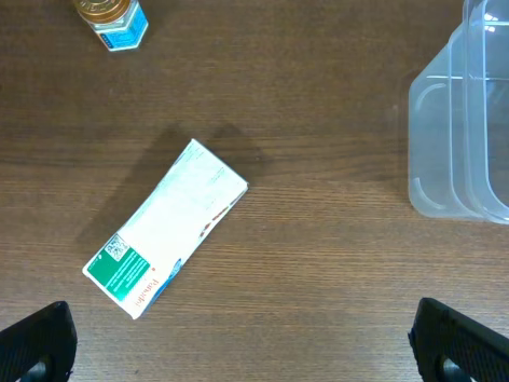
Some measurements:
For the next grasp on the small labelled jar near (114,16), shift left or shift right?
left

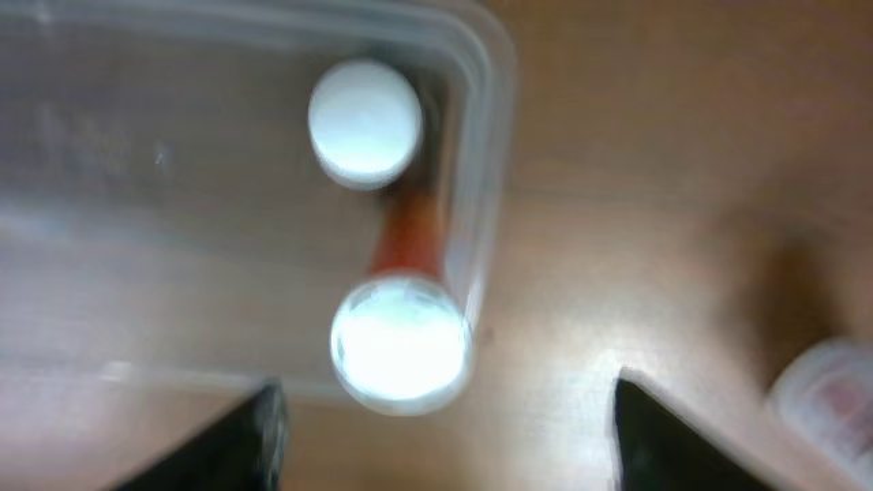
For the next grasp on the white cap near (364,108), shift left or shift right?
left

